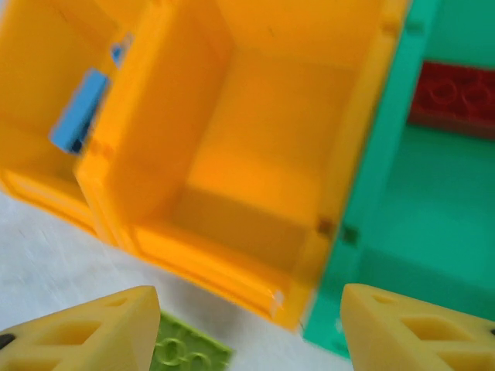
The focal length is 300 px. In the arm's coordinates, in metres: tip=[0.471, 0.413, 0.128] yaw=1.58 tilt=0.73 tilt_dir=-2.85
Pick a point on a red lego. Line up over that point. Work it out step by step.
Red lego: pixel (454, 97)
Where the gripper would land: (279, 284)
Error right in the picture ≈ 0.097 m
Error up in the picture ≈ 0.096 m
Picture right, in the arm's axes = (cos(yaw), sin(yaw)) = (cos(1.58), sin(1.58)) = (-0.009, 1.000)
Picture up, in the arm's axes = (-sin(yaw), cos(yaw)) = (-1.000, -0.009)
Move = error right · picture right + error up · picture up = 0.097 · (-0.009, 1.000) + 0.096 · (-1.000, -0.009) = (-0.097, 0.096) m
Goal = tip + move = (0.471, 0.413) + (-0.097, 0.096) = (0.374, 0.509) m
Distance to move = √((-0.097)² + 0.096²) = 0.136 m
Lined up already (within 0.02 m)? 0.136 ≥ 0.02, so no
